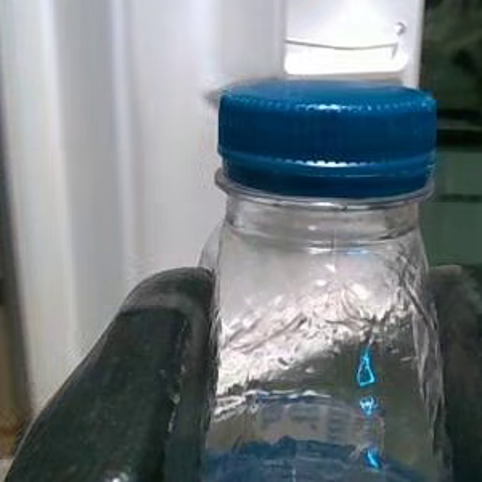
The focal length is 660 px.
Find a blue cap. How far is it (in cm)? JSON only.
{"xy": [294, 138], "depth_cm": 7.6}
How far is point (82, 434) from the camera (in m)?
0.061
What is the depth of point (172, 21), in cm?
43.3
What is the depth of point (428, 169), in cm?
8.3
